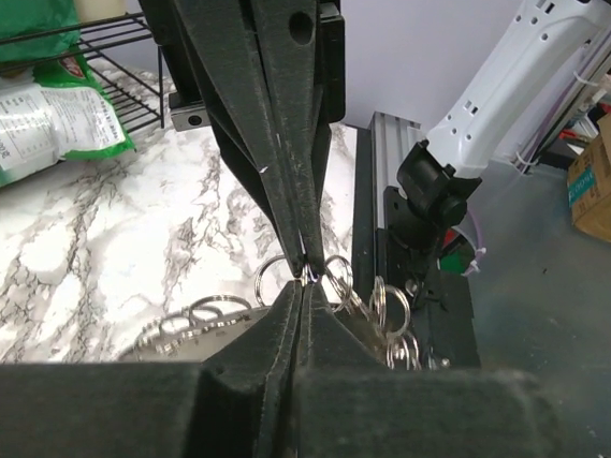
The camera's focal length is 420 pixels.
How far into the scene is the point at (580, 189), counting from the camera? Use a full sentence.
The camera sees the point at (580, 189) at a depth of 72 centimeters.

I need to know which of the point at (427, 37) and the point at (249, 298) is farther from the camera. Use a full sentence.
Measured from the camera, the farther of the point at (427, 37) and the point at (249, 298) is the point at (427, 37).

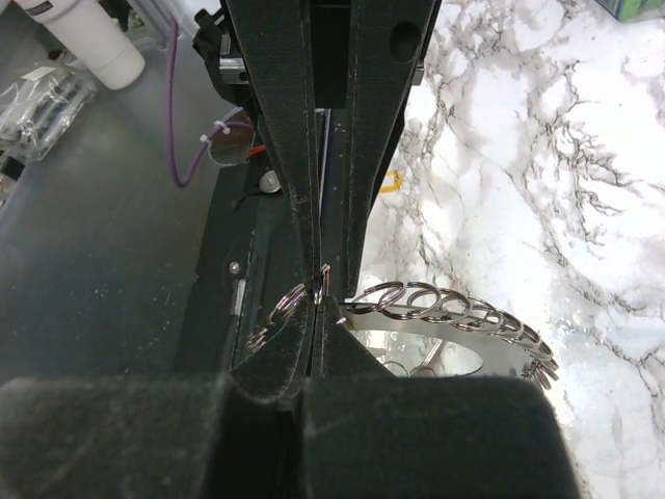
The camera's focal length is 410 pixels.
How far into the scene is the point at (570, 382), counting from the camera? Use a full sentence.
The camera sees the point at (570, 382) at a depth of 27 centimeters.

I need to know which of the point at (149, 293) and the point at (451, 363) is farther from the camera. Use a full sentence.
Measured from the camera, the farther of the point at (149, 293) and the point at (451, 363) is the point at (149, 293).

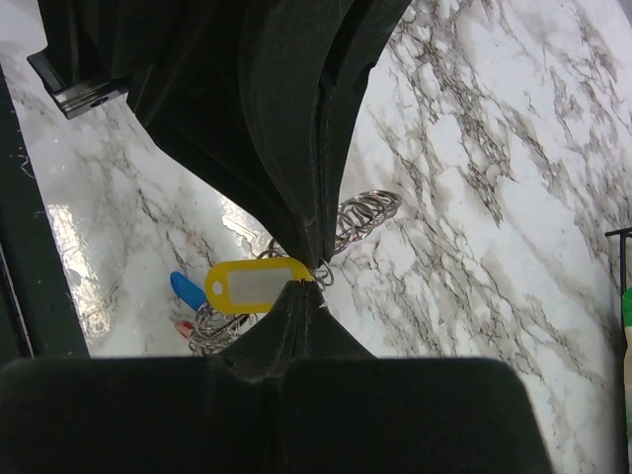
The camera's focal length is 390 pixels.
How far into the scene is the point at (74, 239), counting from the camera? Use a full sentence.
The camera sees the point at (74, 239) at a depth of 29 centimeters.

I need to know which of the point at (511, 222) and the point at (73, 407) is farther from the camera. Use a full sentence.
Measured from the camera, the farther of the point at (511, 222) and the point at (73, 407) is the point at (511, 222).

